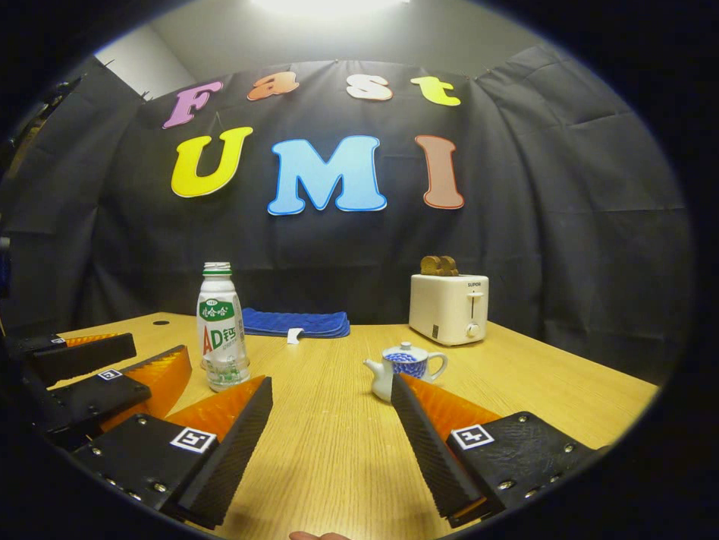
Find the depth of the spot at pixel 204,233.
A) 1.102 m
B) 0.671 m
B
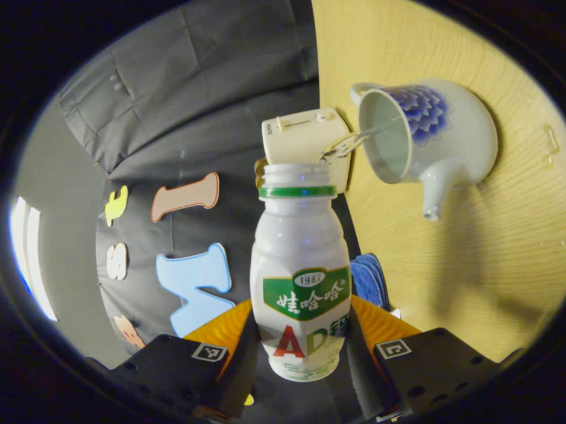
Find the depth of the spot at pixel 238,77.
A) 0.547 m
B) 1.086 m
A
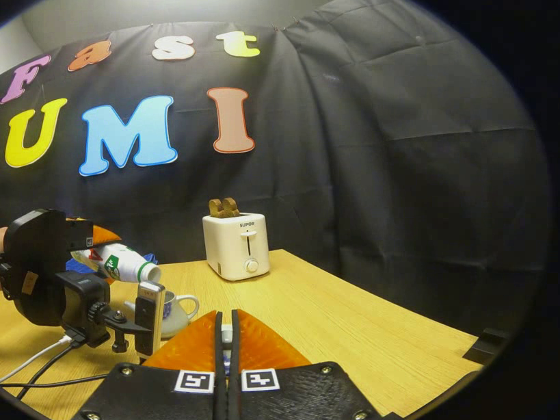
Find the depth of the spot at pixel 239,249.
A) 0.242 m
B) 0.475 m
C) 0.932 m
B
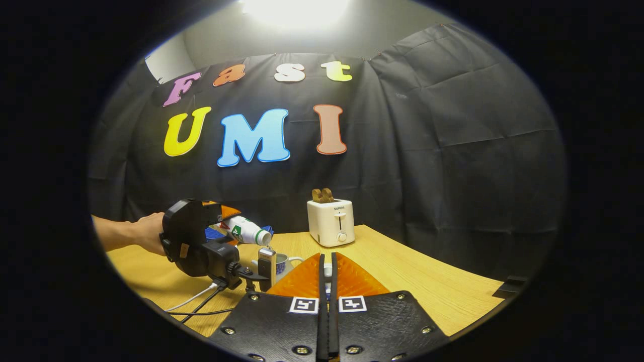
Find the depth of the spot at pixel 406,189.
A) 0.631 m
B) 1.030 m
A
